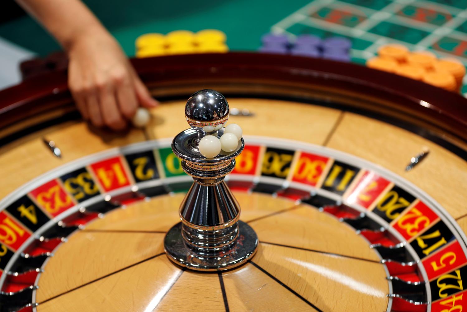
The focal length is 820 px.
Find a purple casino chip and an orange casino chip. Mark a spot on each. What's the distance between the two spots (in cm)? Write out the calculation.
Purple casino chip: at (306, 51), depth ≈ 110.1 cm
Orange casino chip: at (393, 52), depth ≈ 104.9 cm
Offset in the image plane ≈ 10.9 cm
Depth offset = 110.1 − 104.9 = 5.2 cm
Total distance = √(offset in the image plane² + depth offset²) = √(10.9² + 5.2²) = 12.1 cm
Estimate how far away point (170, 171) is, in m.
0.652
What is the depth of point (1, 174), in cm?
60.4
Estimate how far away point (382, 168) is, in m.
0.612
